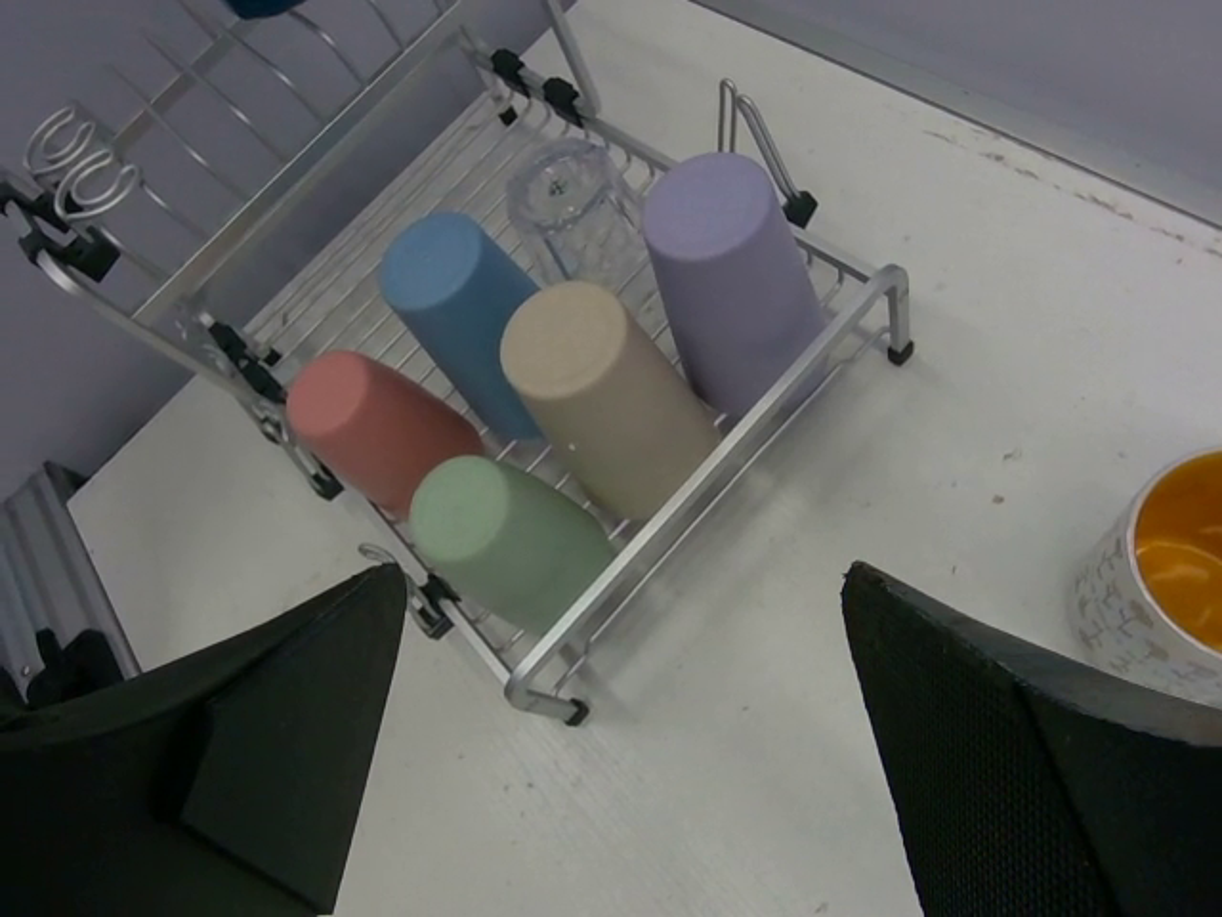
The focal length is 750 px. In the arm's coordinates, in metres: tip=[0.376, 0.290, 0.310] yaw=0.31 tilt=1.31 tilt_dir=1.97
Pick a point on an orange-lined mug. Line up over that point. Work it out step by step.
Orange-lined mug: at (1173, 549)
Going straight down, the gripper lands at: (794, 715)
Error right in the picture: about 0.195 m
Error up in the picture: about 0.070 m
Picture right, in the arm's axes = (cos(yaw), sin(yaw)) = (cos(0.31), sin(0.31)) = (0.952, 0.305)
Picture up, in the arm's axes = (-sin(yaw), cos(yaw)) = (-0.305, 0.952)
Move = error right * picture right + error up * picture up = 0.195 * (0.952, 0.305) + 0.070 * (-0.305, 0.952) = (0.164, 0.126) m
New position = tip + move = (0.376, 0.290) + (0.164, 0.126) = (0.540, 0.416) m
Distance to move = sqrt(0.164^2 + 0.126^2) = 0.207 m
Lined up before moving (within 0.02 m)? 0.207 >= 0.02, so no
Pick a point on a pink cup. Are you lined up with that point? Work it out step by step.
Pink cup: at (358, 415)
Going straight down, the gripper lands at: (794, 715)
Error right in the picture: about -0.191 m
Error up in the picture: about 0.138 m
Picture right, in the arm's axes = (cos(yaw), sin(yaw)) = (cos(0.31), sin(0.31)) = (0.952, 0.305)
Picture up, in the arm's axes = (-sin(yaw), cos(yaw)) = (-0.305, 0.952)
Move = error right * picture right + error up * picture up = -0.191 * (0.952, 0.305) + 0.138 * (-0.305, 0.952) = (-0.224, 0.073) m
New position = tip + move = (0.376, 0.290) + (-0.224, 0.073) = (0.152, 0.363) m
Distance to move = sqrt((-0.224)^2 + 0.073^2) = 0.236 m
Lined up (within 0.02 m)? 0.236 >= 0.02, so no
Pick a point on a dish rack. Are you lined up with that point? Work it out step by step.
Dish rack: at (83, 176)
Going straight down, the gripper lands at: (794, 715)
Error right in the picture: about -0.304 m
Error up in the picture: about 0.244 m
Picture right, in the arm's axes = (cos(yaw), sin(yaw)) = (cos(0.31), sin(0.31)) = (0.952, 0.305)
Picture up, in the arm's axes = (-sin(yaw), cos(yaw)) = (-0.305, 0.952)
Move = error right * picture right + error up * picture up = -0.304 * (0.952, 0.305) + 0.244 * (-0.305, 0.952) = (-0.364, 0.140) m
New position = tip + move = (0.376, 0.290) + (-0.364, 0.140) = (0.012, 0.430) m
Distance to move = sqrt((-0.364)^2 + 0.140^2) = 0.390 m
Lined up (within 0.02 m)? 0.390 >= 0.02, so no
